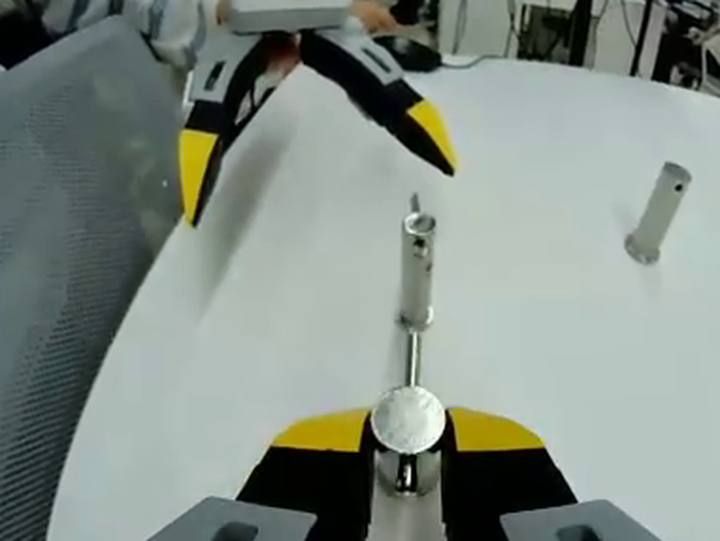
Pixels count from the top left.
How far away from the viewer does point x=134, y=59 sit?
roughly 24.8 centimetres
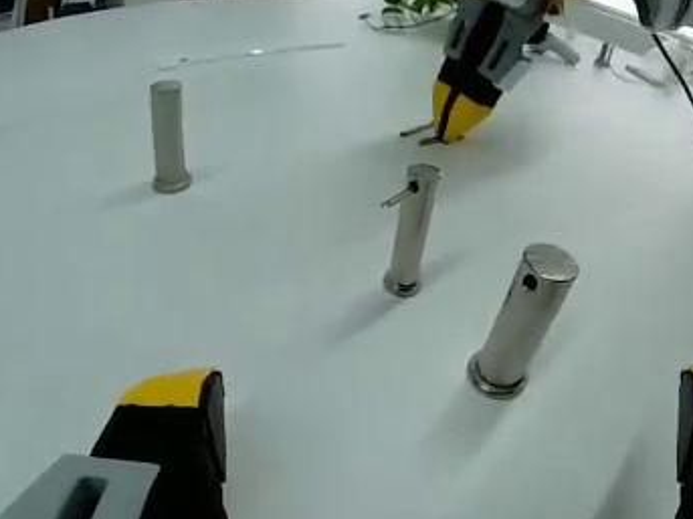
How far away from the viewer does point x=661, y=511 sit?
roughly 10.9 centimetres
